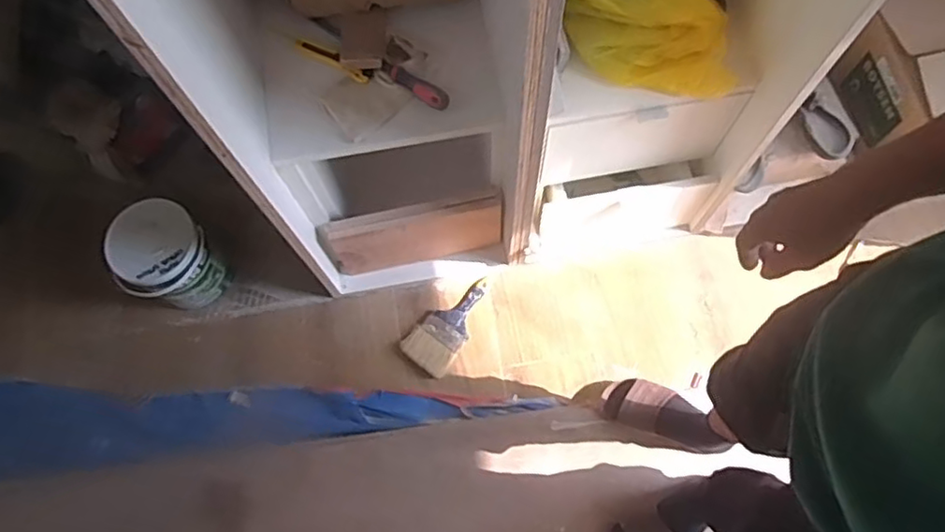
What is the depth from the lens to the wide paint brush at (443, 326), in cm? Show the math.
Edges: (487, 277), (410, 361)
True size across the view ≈ 24.4 cm
Size in the image = sqrt((487 - 410)^2 + (361 - 277)^2) = 114 px
Focal length ≈ 630 px
Depth = focal length * true size / size in the image = 630 * 24.4 / 114 = 134.8 cm
